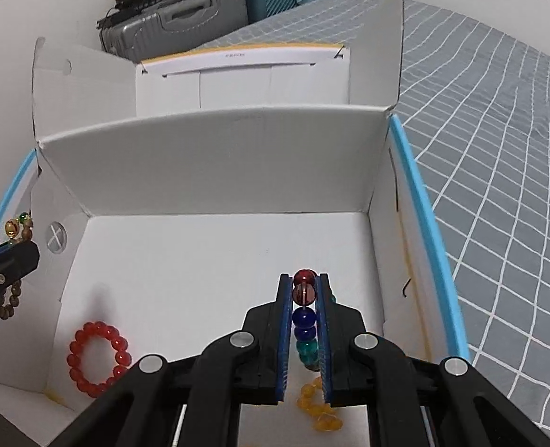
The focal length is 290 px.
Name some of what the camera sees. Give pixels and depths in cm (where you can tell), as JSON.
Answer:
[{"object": "yellow bead bracelet", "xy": [318, 411]}, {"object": "red bead bracelet", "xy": [97, 358]}, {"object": "multicolored glass bead bracelet", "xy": [305, 315]}, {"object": "grey checked bed", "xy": [536, 168], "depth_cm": 31.7}]

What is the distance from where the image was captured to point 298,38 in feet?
2.141

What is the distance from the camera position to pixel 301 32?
0.678 metres

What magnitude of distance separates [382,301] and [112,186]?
27.7cm

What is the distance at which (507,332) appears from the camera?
186mm

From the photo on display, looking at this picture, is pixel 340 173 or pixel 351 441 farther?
pixel 340 173

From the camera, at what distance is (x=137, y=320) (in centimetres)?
23.5

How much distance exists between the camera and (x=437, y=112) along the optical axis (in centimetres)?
41.1

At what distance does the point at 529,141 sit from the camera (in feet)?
1.188

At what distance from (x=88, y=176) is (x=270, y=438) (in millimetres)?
288

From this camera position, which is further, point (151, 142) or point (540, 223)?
point (540, 223)

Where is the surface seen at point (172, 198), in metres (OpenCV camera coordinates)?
(-0.102, -0.024, 0.278)

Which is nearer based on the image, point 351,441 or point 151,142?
point 351,441

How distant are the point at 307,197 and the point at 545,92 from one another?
0.785 meters

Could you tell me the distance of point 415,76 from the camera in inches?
19.78

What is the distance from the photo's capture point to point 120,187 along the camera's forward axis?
0.875ft

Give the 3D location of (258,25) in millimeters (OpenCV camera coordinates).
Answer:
(-64, -591, 734)

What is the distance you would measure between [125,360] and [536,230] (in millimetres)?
460
